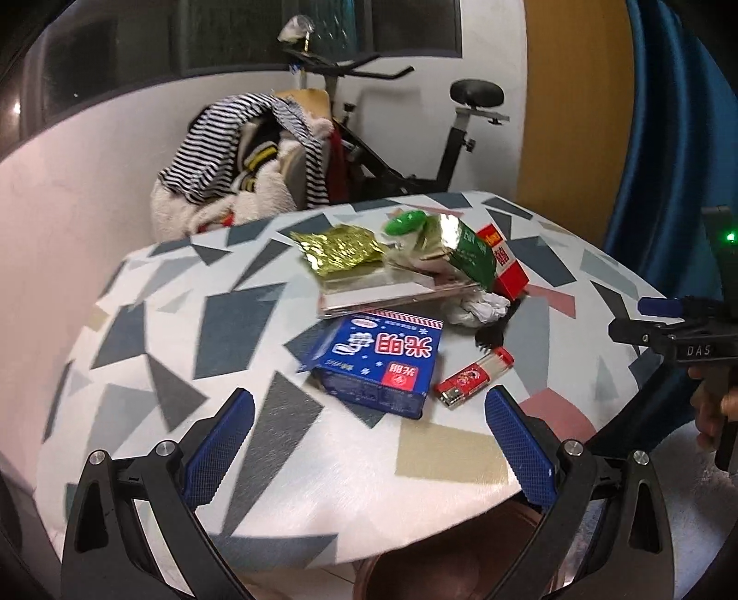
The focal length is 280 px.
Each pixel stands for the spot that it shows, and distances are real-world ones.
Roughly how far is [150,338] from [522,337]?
44.4 cm

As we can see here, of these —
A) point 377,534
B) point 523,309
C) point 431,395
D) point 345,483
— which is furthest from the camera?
point 523,309

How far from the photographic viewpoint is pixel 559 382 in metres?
0.221

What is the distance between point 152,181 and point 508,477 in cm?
125.0

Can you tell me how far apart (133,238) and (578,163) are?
144.1 cm

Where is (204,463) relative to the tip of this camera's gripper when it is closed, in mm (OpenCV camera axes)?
(-50, 13, -63)

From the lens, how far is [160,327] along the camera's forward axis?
30.2 cm

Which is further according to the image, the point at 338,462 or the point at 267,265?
the point at 267,265

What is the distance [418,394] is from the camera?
18.7 cm

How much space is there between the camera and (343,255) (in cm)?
36.7

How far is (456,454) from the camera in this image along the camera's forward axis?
0.185 metres

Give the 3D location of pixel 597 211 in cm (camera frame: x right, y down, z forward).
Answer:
(61.8, -25.6, 54.2)

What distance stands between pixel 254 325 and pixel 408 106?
1297mm

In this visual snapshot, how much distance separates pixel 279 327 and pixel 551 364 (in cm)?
28.9

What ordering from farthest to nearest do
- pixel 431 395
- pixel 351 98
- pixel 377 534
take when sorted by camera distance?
pixel 351 98 > pixel 431 395 > pixel 377 534

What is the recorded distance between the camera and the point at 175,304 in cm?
33.9

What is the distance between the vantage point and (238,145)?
684 mm

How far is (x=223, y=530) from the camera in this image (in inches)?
5.33

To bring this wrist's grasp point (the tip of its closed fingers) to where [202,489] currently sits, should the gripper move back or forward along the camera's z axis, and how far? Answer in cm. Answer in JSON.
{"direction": "back", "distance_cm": 6.8}

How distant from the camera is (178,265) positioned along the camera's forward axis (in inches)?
16.78

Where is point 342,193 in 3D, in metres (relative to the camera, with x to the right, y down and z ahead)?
(-0.095, -0.426, 1.004)

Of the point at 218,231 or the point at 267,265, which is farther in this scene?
the point at 218,231

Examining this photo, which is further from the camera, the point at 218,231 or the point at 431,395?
the point at 218,231

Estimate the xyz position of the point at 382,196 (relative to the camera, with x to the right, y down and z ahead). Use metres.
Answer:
(0.060, -0.446, 1.093)

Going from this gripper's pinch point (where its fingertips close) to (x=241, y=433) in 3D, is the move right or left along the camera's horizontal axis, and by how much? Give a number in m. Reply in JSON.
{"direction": "left", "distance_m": 0.049}

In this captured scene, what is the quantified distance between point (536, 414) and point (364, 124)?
1.480 m

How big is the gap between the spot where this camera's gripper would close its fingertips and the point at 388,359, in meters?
0.081
